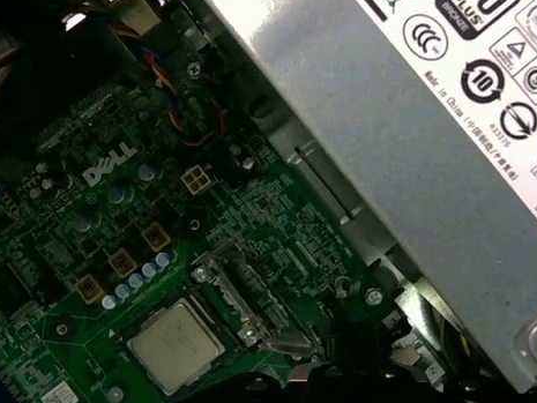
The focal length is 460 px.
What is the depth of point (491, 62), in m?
0.07
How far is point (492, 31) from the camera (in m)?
0.07
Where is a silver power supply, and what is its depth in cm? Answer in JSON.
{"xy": [453, 50], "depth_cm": 7.0}
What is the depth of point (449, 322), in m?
0.20
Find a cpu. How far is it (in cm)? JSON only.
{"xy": [177, 344], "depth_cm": 20.0}
